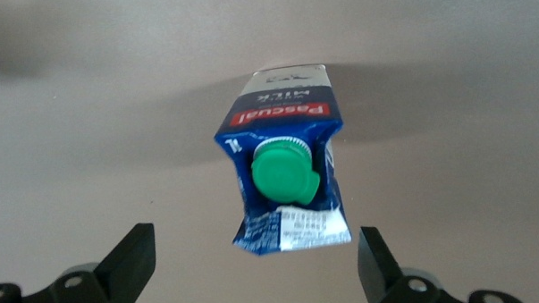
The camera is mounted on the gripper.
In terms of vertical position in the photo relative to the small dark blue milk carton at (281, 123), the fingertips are further down.
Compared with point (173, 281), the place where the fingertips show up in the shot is higher.
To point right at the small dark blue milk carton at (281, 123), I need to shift 1.1 cm right and 5.5 cm up.
